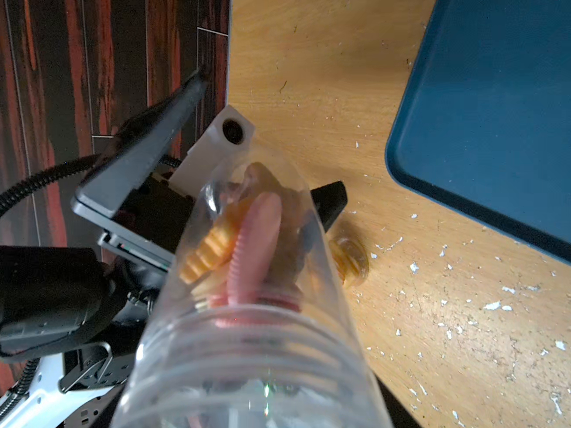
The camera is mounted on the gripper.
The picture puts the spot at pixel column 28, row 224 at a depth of 517 mm.
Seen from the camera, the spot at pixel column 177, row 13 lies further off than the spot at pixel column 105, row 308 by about 405 mm.
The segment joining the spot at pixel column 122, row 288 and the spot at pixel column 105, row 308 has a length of 16 mm.
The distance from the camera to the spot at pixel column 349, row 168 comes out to 397 mm.
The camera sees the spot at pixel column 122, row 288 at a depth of 193 mm.
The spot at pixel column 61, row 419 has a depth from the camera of 276 mm.
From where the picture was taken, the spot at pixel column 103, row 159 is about 127 mm away.
